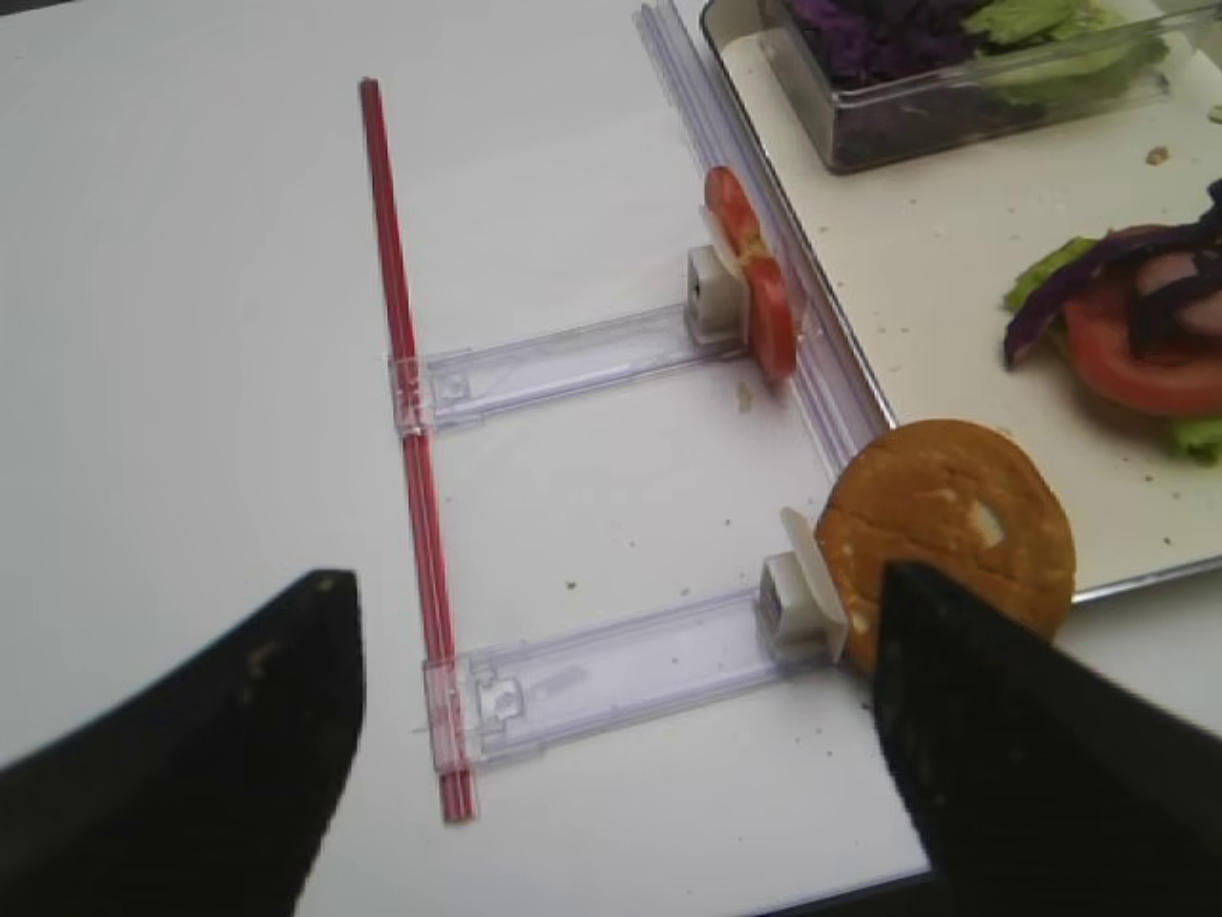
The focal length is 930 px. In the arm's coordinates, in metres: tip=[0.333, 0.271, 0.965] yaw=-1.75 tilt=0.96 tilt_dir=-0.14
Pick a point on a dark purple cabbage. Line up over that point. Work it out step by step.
Dark purple cabbage: at (1127, 249)
Going straight down, the gripper lands at: (655, 869)
Error right in the image ≈ 0.189 m
Error up in the image ≈ 0.205 m
Image right, in the arm's axes = (cos(yaw), sin(yaw)) = (cos(-1.75), sin(-1.75)) = (-0.178, -0.984)
Image up, in the arm's axes = (-sin(yaw), cos(yaw)) = (0.984, -0.178)
Move = error right × image right + error up × image up = 0.189 × (-0.178, -0.984) + 0.205 × (0.984, -0.178) = (0.168, -0.222) m
Target = tip + move = (0.333, 0.271) + (0.168, -0.222) = (0.501, 0.049) m
Length of the move = √(0.168² + (-0.222)²) = 0.278 m
Lined up before moving (within 0.02 m)? 0.278 ≥ 0.02, so no
